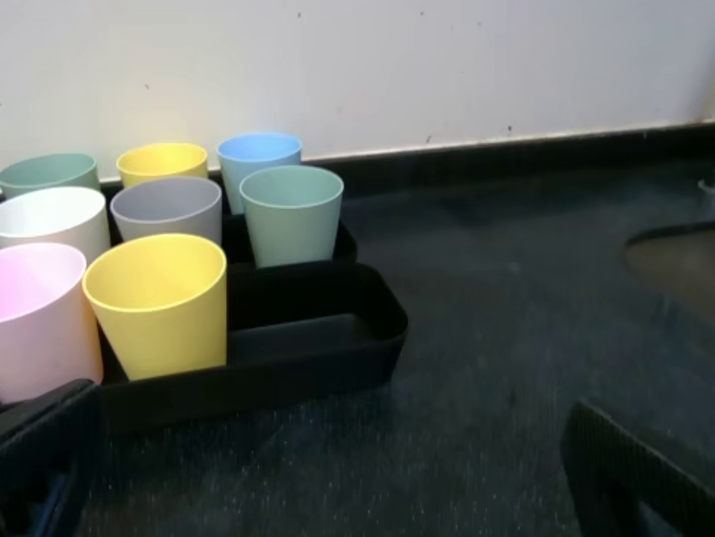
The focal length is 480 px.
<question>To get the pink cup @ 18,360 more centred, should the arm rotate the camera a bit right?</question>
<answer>no</answer>
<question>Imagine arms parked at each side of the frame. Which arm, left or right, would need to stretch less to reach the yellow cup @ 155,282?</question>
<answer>left</answer>
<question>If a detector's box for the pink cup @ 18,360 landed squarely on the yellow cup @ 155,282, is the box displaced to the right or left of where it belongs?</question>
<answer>right</answer>
